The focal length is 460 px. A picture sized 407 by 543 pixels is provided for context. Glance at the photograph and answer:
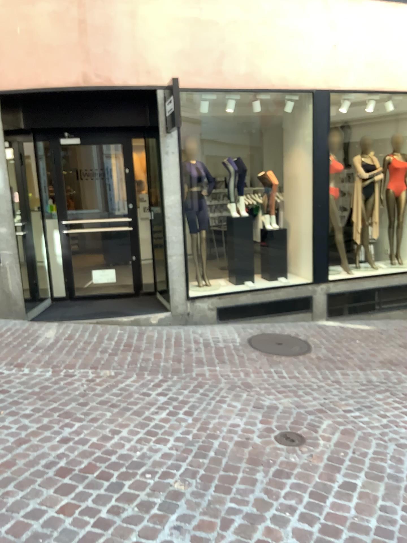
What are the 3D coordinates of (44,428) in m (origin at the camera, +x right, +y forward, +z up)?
(-1.02, 2.91, -1.01)

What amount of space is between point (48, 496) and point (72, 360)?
207cm

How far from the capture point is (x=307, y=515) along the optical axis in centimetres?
216

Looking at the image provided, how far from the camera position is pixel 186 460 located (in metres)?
2.61

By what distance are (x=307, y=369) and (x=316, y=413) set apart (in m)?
1.07

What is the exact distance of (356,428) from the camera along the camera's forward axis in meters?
3.12

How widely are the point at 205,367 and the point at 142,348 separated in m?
0.84

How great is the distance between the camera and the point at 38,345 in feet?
15.0

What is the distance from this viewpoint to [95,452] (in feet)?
8.71

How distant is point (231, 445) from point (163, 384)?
3.71 ft

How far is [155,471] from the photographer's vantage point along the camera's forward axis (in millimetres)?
2482

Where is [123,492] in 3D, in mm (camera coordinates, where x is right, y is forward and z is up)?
(-406, 2281, -1109)

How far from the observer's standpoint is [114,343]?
15.9 ft

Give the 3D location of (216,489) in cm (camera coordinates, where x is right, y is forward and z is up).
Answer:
(6, 233, -112)

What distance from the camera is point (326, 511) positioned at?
2.20 m

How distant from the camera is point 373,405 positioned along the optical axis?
3.54 metres
